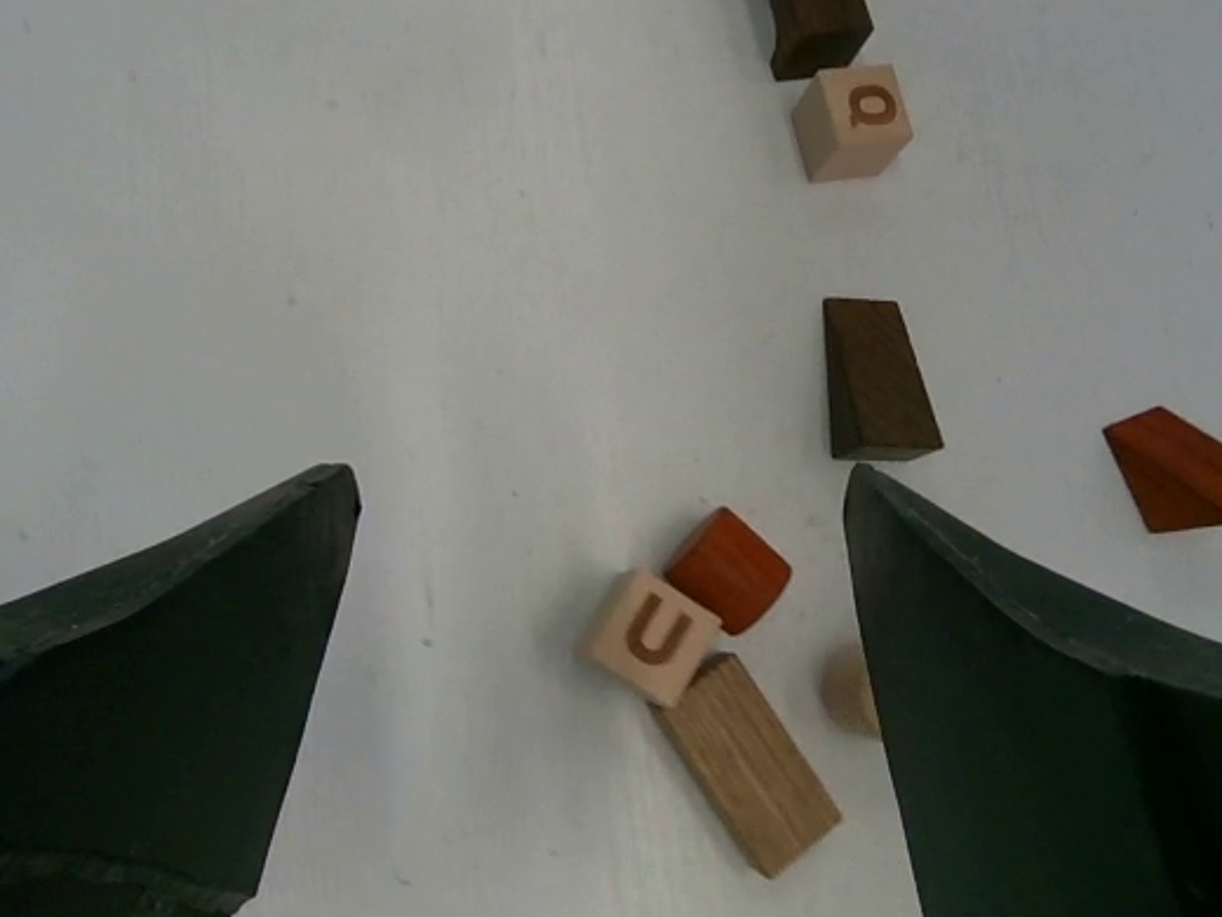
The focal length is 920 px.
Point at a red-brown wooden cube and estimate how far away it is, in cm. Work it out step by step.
Location: (727, 565)
Edges: (690, 537), (770, 606)
Span in the image = √((770 - 690)² + (606 - 537)²) = 106 px
Physical span ≈ 3.2 cm
Distance = focal length · physical span / span in the image = 920 · 3.2 / 106 = 27.8 cm
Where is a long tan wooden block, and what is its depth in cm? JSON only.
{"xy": [750, 765], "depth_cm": 27.4}
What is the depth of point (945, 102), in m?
0.367
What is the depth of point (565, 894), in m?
0.271
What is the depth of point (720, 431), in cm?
31.6
